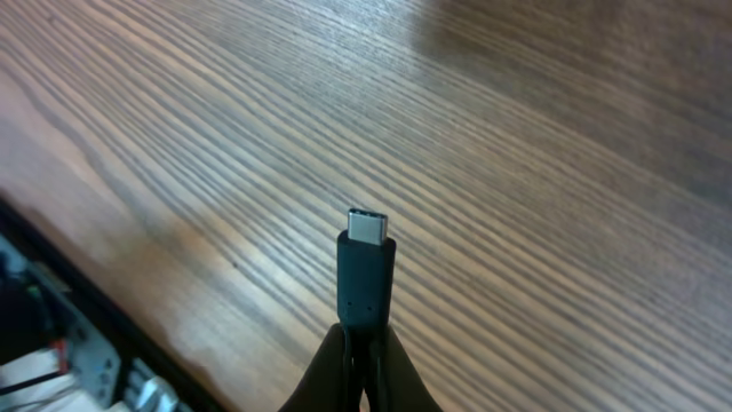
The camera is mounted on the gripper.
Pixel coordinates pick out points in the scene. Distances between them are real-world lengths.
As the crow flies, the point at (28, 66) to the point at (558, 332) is 0.415 m.
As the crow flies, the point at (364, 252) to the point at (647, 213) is 0.125 m.
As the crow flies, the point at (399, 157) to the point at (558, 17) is 0.085 m.
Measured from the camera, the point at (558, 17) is 0.142 m away.
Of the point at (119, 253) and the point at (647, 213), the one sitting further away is the point at (119, 253).
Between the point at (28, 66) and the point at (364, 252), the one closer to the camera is the point at (364, 252).
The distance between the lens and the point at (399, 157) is 0.179 m.
